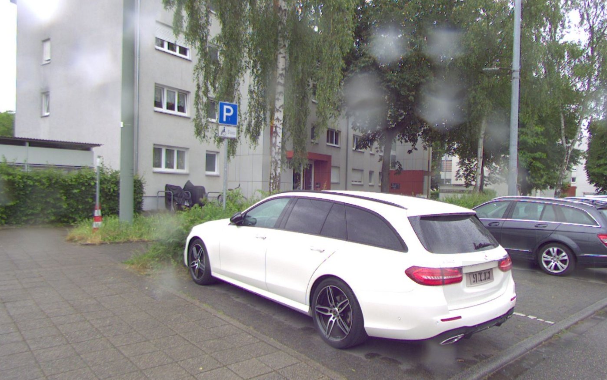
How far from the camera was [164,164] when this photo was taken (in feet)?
65.6

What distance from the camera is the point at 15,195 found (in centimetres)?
1164

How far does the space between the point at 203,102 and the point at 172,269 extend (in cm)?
640

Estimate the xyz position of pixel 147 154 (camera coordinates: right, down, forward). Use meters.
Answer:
(-6.86, -1.48, 19.11)

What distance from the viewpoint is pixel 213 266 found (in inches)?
241

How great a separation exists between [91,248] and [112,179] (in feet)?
16.7

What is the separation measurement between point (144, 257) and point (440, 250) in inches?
196

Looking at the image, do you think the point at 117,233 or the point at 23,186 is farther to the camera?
the point at 23,186

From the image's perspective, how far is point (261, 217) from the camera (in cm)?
547

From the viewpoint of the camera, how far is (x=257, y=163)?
22.0 metres

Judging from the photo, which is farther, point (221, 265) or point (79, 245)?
point (79, 245)

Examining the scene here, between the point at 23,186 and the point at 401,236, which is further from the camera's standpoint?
the point at 23,186

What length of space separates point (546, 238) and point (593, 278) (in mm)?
1021

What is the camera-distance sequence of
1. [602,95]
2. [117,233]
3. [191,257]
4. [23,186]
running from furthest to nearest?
1. [602,95]
2. [23,186]
3. [117,233]
4. [191,257]

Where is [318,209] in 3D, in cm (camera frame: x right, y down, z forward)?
(16, 20, 459)

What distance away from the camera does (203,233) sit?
6.31 m

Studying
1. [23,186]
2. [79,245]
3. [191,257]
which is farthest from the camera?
[23,186]

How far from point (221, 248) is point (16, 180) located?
28.3 feet

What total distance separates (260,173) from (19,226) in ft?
38.7

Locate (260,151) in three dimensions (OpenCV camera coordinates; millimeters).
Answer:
(-2154, -1865, 21896)

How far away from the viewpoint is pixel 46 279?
6126mm

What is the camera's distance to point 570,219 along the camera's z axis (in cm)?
825

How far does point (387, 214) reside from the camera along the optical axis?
13.5 feet
